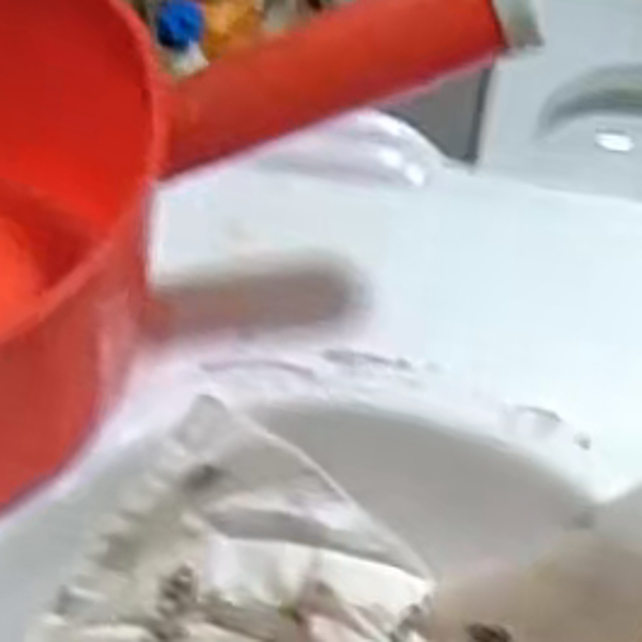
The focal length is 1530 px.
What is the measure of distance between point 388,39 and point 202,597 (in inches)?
8.55

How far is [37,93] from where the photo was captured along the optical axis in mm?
538

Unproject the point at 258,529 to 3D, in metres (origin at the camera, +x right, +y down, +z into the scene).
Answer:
(-0.023, 0.076, 0.552)

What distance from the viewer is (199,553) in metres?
0.554

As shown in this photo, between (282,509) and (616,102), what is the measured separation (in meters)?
0.955

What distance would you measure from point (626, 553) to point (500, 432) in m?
0.059

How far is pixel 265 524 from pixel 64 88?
169 mm

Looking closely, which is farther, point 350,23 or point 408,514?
point 408,514

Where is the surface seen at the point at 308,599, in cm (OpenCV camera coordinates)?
(-0.4, 10.0, 54.4)

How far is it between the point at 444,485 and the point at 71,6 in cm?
20.6

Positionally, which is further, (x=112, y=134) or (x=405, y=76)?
(x=112, y=134)

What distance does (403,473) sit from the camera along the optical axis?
21.08 inches

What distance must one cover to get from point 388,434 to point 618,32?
0.935m

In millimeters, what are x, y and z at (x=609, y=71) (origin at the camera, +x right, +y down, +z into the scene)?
(254, -219, 1413)

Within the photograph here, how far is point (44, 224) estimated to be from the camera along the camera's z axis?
0.559 metres

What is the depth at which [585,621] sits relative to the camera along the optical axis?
518 millimetres

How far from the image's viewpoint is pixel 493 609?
1.757 feet

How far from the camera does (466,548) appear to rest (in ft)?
1.760

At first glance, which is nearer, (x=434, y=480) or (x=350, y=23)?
(x=350, y=23)

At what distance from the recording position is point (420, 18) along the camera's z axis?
0.453 m

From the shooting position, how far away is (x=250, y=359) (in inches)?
21.20
